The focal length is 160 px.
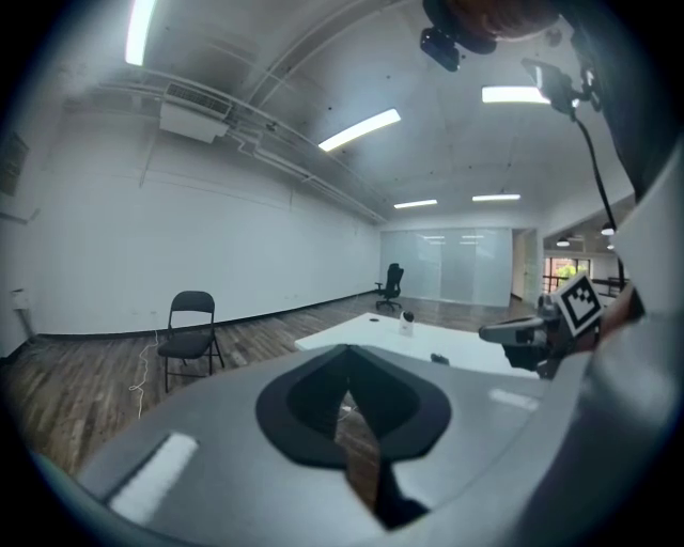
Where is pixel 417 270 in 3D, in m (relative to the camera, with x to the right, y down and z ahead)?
(2.277, 0.091, 4.644)

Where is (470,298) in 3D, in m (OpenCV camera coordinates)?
(3.519, 0.847, 3.708)

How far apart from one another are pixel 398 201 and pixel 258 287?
15.649 ft

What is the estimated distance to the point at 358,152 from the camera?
9.927 feet

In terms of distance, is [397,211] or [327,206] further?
[397,211]

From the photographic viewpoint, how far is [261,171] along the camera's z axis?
2.328 metres

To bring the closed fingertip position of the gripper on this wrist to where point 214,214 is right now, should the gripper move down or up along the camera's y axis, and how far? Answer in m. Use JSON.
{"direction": "up", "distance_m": 0.814}

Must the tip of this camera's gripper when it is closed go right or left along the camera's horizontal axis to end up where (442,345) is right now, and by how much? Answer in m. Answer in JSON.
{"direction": "right", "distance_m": 0.415}

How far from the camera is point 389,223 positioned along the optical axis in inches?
203.81

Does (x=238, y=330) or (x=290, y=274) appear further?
(x=290, y=274)

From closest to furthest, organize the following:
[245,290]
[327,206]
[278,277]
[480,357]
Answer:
[480,357]
[245,290]
[278,277]
[327,206]

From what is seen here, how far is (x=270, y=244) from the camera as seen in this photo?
265.8cm

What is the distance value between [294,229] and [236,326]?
6.530 feet

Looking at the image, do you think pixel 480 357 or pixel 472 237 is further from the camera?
pixel 472 237

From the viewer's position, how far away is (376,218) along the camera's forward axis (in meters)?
4.803

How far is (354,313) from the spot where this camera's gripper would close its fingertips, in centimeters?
324.7

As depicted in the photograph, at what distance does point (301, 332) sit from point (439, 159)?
14.458 ft

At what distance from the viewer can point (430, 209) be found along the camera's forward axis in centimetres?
438.2

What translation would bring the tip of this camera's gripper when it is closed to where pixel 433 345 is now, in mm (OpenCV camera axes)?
(371, 272, 473)

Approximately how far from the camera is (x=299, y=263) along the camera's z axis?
124.84 inches

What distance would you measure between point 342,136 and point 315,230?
6.609 ft

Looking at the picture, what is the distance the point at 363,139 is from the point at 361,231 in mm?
2519

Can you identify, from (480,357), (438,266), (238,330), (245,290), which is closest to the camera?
(480,357)

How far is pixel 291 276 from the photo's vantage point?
3043mm

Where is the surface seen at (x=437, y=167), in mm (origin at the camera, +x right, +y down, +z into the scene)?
(2261, -2395, 3142)

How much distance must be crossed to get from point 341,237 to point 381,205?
218.2 centimetres

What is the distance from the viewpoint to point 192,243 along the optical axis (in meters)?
1.687
